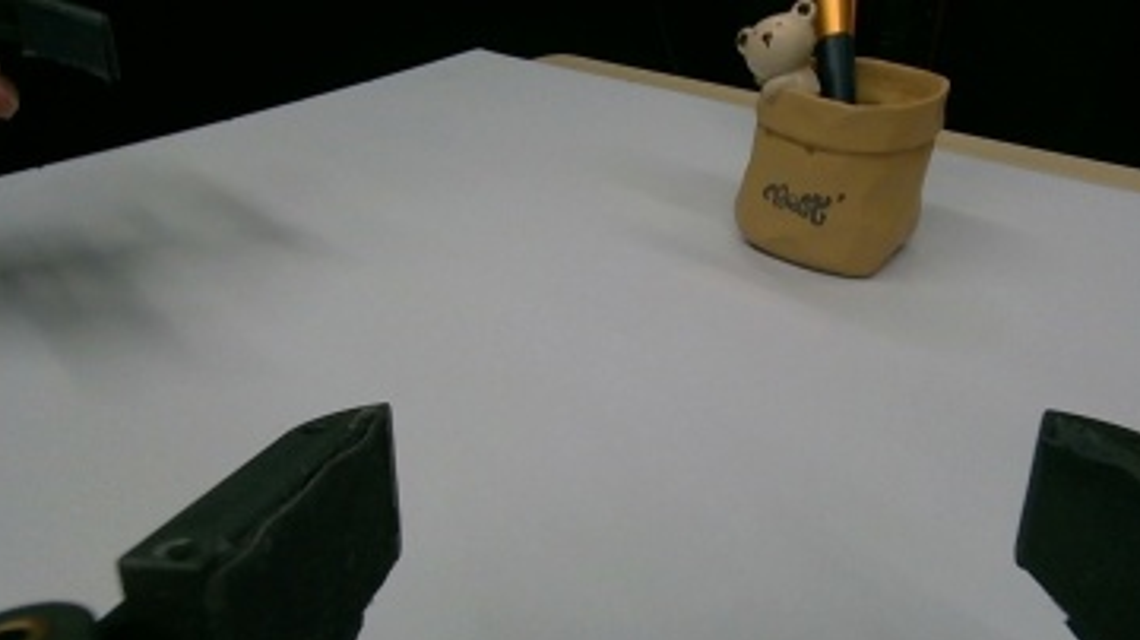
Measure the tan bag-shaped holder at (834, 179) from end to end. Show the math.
Actual span ~ 10.1 cm
Edge pixels: (814, 269), (863, 59)
Span in the image = sqrt((863 - 814)**2 + (269 - 59)**2) = 216 px
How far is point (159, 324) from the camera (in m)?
0.306
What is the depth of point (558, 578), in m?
0.192
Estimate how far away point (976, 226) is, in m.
0.344
